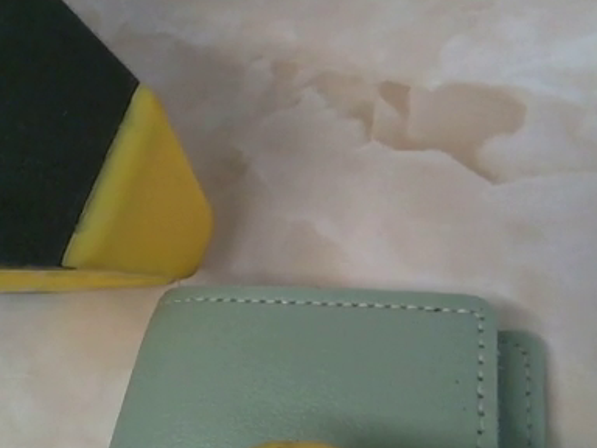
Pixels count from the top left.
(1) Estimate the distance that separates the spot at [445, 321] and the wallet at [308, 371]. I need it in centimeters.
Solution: About 2.6 cm.
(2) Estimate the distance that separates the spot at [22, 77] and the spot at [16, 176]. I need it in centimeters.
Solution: About 1.6 cm.
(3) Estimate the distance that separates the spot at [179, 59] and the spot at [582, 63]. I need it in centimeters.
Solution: About 12.0 cm.
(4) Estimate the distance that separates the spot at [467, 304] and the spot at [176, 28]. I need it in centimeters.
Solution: About 14.8 cm.
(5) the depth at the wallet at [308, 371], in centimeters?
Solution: Approximately 11.0 cm.
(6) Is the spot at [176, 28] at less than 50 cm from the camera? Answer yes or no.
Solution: Yes
